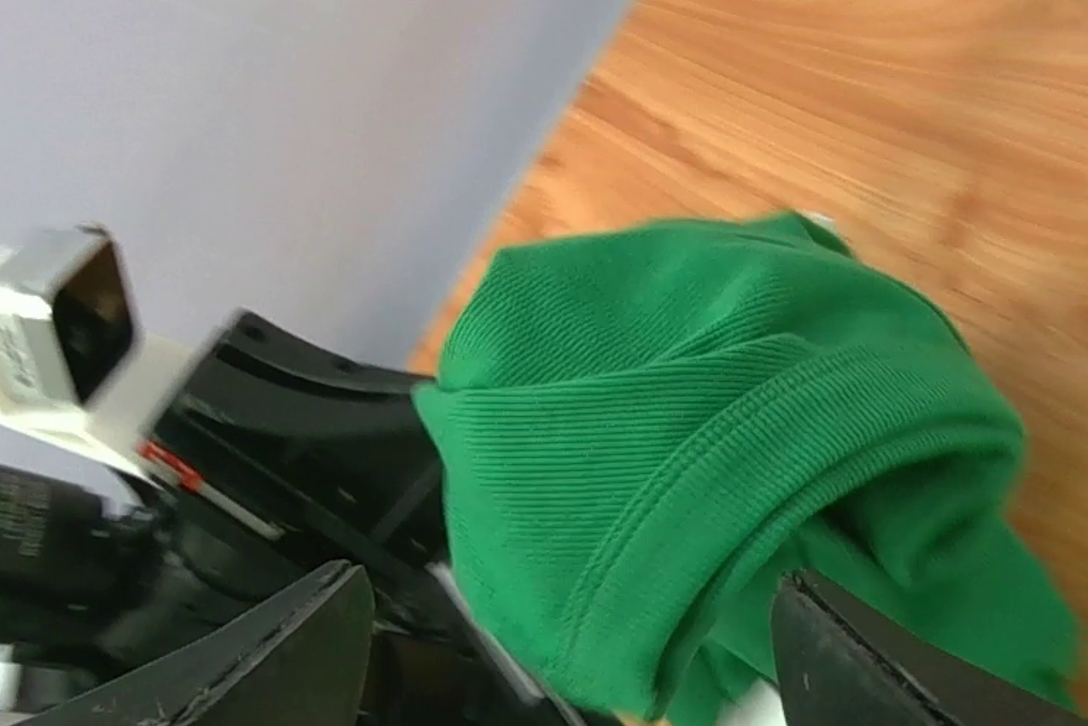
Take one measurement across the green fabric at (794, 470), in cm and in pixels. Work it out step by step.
Actual size ≈ 15.4 cm
Opposite edges: (446, 511), (1023, 444)
Apparent size = √((1023 − 446)² + (511 − 444)²) = 581 px
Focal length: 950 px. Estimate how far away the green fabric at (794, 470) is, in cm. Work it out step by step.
Distance = focal length × actual size / apparent size = 950 × 15.4 / 581 = 25.2 cm
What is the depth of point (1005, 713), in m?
0.086
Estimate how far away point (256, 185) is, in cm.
65.4
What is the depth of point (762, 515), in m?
0.226
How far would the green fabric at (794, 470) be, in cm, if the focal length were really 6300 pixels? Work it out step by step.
Distance = focal length × actual size / apparent size = 6300 × 15.4 / 581 = 167.0 cm
